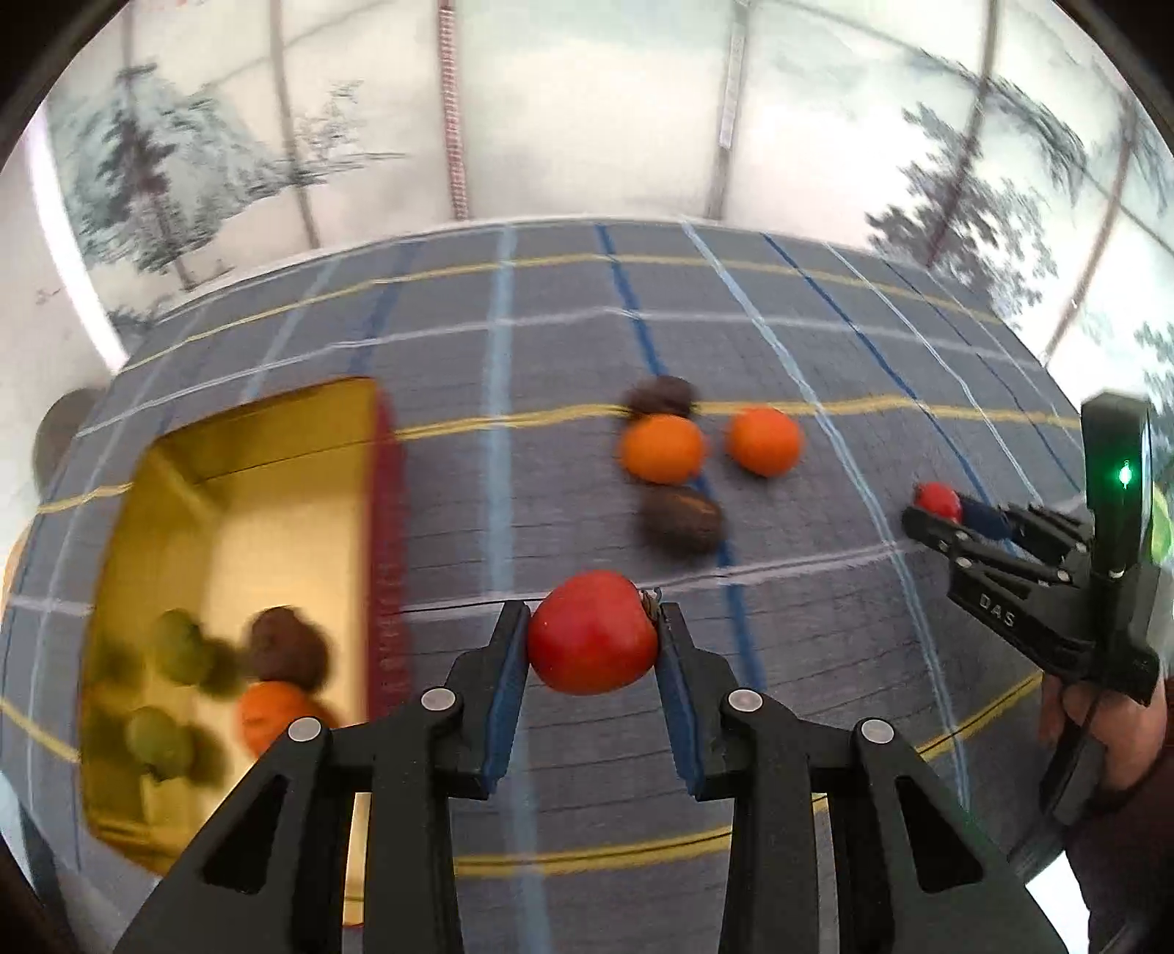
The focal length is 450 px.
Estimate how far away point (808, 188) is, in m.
0.643
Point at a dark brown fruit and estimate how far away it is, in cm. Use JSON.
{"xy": [287, 650], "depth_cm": 14.7}
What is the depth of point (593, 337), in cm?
30.3
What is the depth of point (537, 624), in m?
0.107
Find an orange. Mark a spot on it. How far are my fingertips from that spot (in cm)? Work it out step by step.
Where the fingertips would meet: at (587, 614), depth ≈ 13.1 cm
Orange: at (662, 448), depth ≈ 20.8 cm
Forward = object depth - fingertip depth = 20.8 - 13.1 = 7.7 cm
Right of the fingertips ≈ 3.5 cm
Down from the fingertips ≈ -5.7 cm
Straight-line distance = √(forward² + right² + down²) = √(7.7² + 3.5² + (-5.7)²) = 10.2 cm
